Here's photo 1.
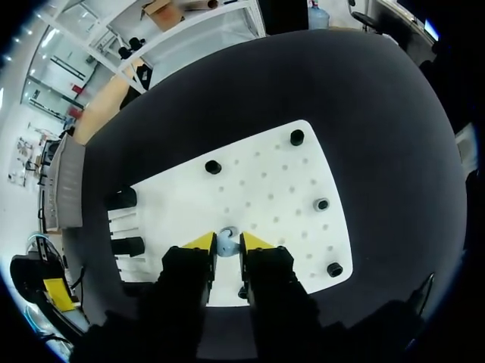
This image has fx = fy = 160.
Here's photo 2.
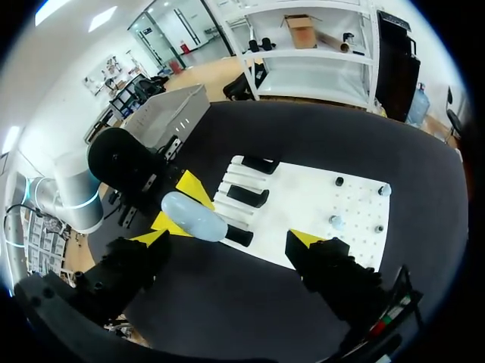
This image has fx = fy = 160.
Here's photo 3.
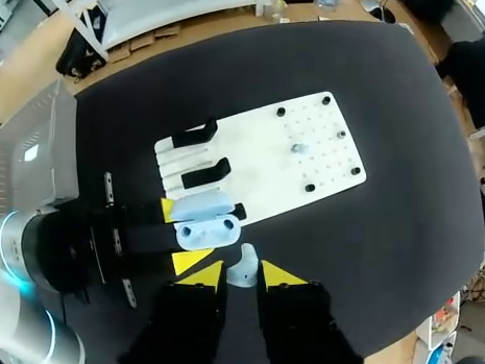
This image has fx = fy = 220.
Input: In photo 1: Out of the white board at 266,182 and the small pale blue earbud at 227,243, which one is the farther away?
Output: the white board
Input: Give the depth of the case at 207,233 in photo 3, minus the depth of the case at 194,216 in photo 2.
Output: 0.055 m
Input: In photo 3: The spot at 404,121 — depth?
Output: 0.323 m
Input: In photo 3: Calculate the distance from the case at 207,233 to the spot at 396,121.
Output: 0.379 m
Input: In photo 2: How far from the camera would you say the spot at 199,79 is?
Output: 2.593 m
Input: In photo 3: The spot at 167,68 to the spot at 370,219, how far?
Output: 0.431 m
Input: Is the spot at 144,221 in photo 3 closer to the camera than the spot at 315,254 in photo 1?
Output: no
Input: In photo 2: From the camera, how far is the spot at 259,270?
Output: 0.198 m
